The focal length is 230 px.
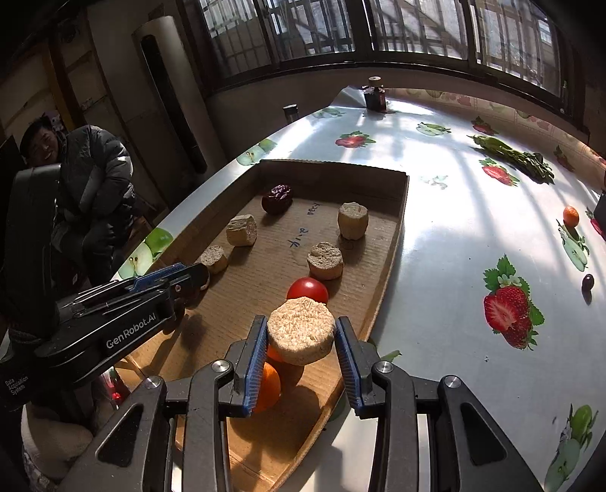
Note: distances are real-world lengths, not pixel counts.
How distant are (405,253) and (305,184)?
153mm

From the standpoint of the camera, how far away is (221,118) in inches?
62.59

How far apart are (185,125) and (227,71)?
644 mm

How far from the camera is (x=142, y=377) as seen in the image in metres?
0.149

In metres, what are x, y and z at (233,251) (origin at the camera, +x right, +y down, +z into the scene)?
(-0.068, -0.010, 0.236)

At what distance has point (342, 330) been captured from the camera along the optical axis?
0.337ft

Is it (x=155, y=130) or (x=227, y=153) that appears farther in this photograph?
(x=227, y=153)

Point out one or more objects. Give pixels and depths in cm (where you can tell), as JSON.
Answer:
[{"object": "dark round fruit", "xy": [588, 282]}, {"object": "round beige cake", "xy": [301, 330], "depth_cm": 10.2}, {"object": "dark jacket", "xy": [91, 178]}, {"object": "dark jar", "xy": [375, 97], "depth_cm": 46.4}, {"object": "tomato", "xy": [308, 290], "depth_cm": 15.7}]

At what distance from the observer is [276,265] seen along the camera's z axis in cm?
21.2

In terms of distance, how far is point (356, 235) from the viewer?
0.207 metres

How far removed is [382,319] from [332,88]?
1379mm

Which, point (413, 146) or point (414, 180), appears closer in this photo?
point (414, 180)

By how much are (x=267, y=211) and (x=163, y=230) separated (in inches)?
5.89

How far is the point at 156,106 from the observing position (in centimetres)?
123.1

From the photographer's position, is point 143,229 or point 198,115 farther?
point 198,115

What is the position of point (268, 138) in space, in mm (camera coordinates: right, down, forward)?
(-57, -230, 388)

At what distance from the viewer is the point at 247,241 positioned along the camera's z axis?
0.739ft

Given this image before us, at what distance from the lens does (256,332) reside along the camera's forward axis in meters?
0.099
